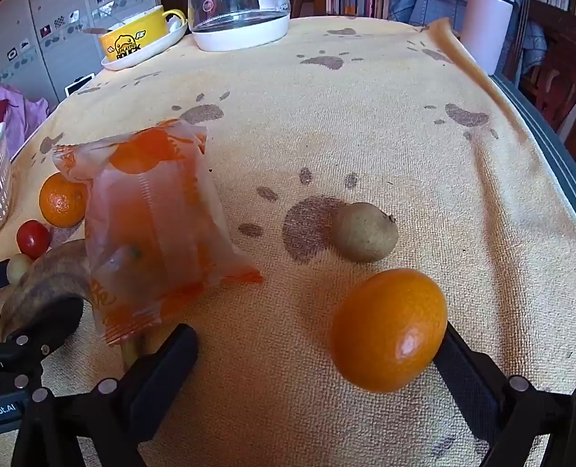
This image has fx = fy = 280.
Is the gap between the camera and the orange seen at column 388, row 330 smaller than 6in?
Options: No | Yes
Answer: Yes
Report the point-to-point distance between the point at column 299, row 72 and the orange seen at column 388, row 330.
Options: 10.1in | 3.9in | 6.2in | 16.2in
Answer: 10.1in
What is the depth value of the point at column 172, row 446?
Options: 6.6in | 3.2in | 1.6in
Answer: 3.2in
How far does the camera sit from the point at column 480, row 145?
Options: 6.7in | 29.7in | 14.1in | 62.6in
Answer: 6.7in
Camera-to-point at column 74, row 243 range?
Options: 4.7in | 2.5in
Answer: 4.7in
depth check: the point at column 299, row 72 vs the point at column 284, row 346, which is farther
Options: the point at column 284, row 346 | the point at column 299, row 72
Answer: the point at column 299, row 72
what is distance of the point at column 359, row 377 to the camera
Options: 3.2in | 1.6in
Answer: 3.2in
